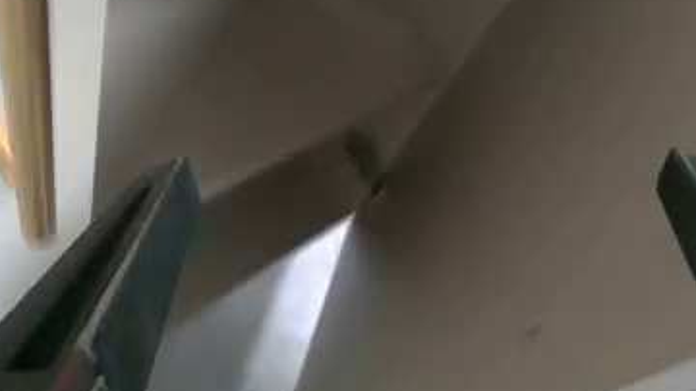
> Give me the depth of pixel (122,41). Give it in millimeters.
About 457 millimeters
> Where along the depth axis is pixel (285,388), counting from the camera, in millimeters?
About 784 millimeters
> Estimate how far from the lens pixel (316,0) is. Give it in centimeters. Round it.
About 56 centimeters
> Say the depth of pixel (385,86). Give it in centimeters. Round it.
About 54 centimeters
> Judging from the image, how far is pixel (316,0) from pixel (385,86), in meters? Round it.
About 0.10 meters
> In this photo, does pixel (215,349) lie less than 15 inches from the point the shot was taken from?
Nope
